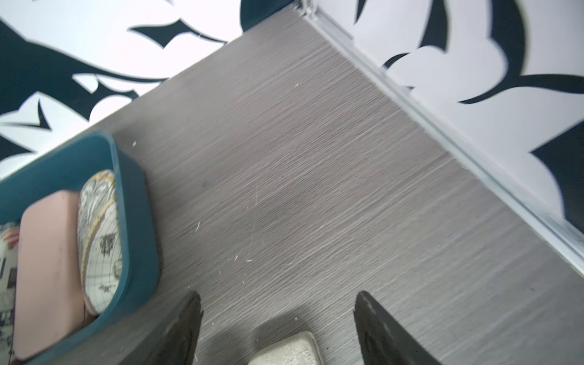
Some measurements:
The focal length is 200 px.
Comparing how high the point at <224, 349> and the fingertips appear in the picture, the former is lower.
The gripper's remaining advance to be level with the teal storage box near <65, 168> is 22 cm.
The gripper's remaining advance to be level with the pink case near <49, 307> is 7 cm.
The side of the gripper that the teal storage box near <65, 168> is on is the left.
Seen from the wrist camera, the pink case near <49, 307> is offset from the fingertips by 24 cm left.
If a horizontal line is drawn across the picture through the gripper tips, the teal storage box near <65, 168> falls above it.
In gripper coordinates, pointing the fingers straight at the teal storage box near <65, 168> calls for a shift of 33 cm left and 3 cm down.
